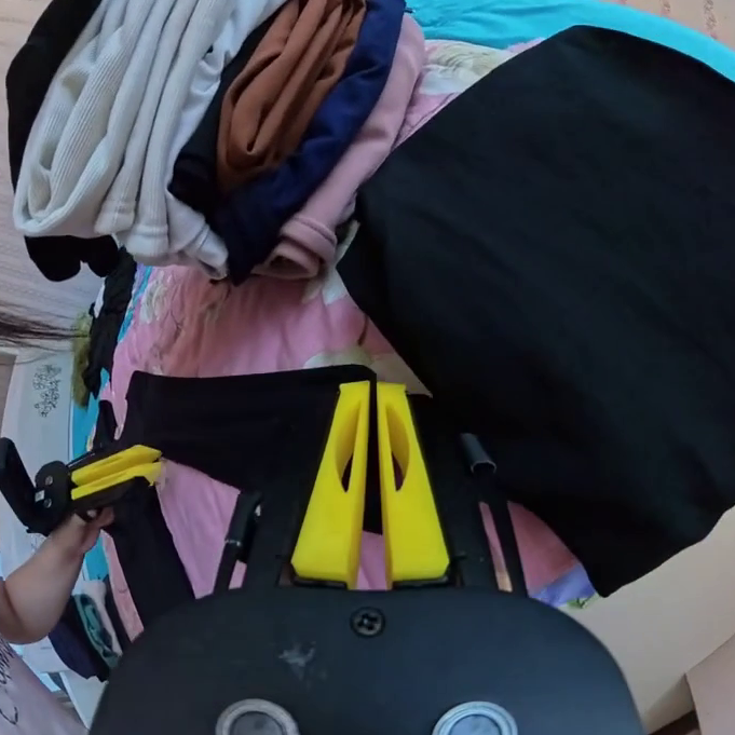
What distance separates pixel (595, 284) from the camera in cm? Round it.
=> About 11 cm.
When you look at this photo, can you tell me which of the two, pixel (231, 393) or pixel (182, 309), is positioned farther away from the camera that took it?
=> Pixel (182, 309).
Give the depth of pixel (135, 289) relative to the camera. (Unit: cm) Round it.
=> About 77 cm.
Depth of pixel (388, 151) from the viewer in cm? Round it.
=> About 24 cm.
